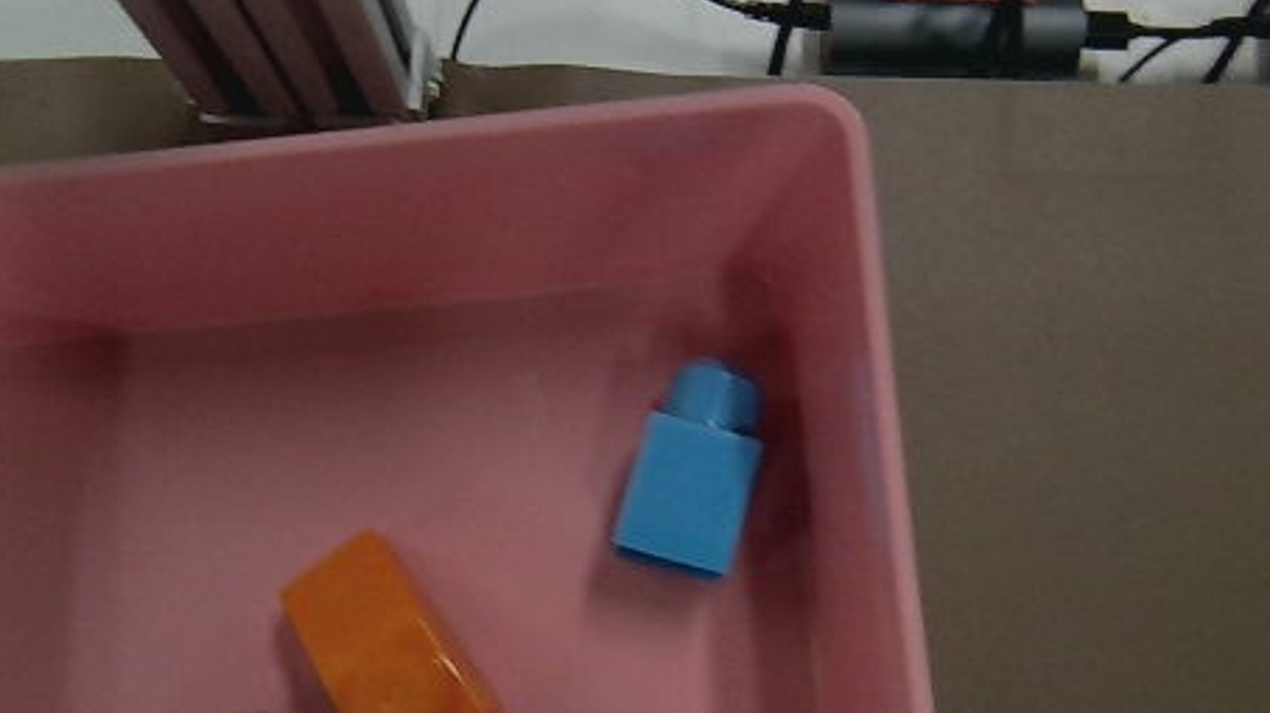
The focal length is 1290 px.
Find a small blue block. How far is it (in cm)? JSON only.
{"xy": [683, 507], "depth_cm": 34.3}
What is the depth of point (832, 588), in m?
0.34
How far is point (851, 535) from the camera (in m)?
0.31
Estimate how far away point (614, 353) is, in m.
0.38
